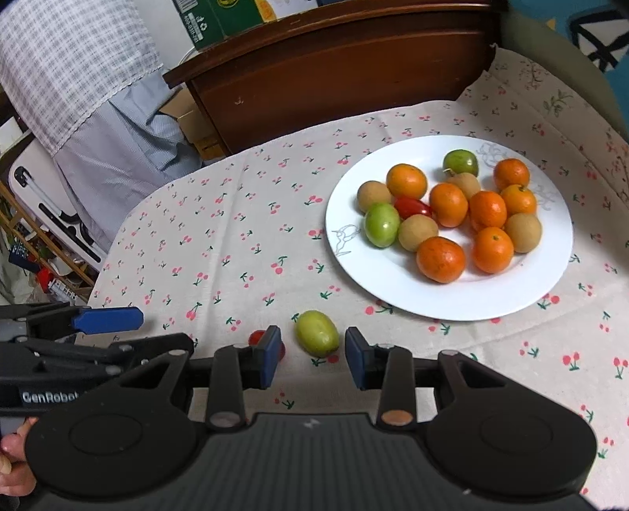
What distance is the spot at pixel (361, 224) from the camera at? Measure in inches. approx. 8.9 inches
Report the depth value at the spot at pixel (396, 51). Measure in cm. approx. 29.2 centimetres
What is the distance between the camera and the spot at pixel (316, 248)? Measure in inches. approx. 9.4 inches
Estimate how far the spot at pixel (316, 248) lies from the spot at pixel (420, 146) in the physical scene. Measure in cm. approx. 15.1 centimetres
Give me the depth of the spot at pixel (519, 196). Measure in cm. approx. 16.8 centimetres
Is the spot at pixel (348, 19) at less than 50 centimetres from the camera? yes
